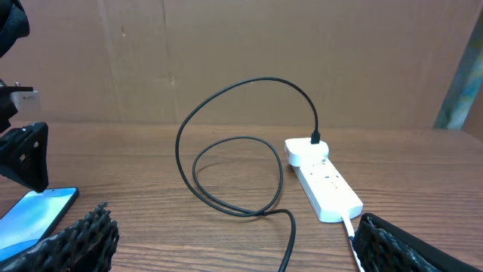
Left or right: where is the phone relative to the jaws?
left
